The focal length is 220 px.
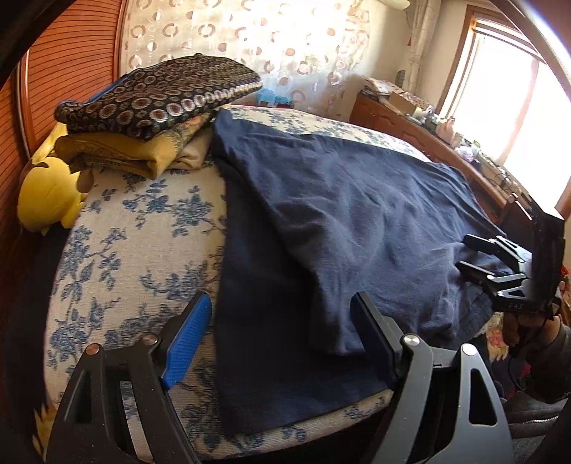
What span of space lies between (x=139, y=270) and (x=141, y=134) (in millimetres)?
106

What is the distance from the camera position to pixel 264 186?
0.179 metres

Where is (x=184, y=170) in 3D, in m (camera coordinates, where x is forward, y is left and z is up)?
(0.193, 0.093, 0.067)

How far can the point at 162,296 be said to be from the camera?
11.1 centimetres

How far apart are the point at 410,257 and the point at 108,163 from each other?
0.292m

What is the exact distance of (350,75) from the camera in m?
1.662

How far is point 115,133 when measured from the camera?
13.3 centimetres

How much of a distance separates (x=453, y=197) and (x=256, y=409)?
40.2 cm

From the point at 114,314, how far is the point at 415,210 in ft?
0.955

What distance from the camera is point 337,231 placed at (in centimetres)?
14.4

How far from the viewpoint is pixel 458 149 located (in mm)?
1053

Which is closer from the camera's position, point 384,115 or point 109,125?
point 109,125

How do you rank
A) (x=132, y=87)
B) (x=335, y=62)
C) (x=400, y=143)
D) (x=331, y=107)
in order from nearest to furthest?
(x=132, y=87) < (x=400, y=143) < (x=335, y=62) < (x=331, y=107)

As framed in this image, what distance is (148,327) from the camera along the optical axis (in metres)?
0.096

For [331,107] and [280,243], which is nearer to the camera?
[280,243]

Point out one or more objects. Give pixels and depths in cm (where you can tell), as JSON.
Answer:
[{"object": "dark navy fleece garment", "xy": [339, 221]}, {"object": "yellow plush toy", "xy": [46, 196]}, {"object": "blue-floral bed cover", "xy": [136, 228], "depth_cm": 13.7}]

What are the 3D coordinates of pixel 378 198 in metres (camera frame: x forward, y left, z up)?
(0.216, -0.105, 0.044)

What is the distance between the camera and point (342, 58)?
1517mm
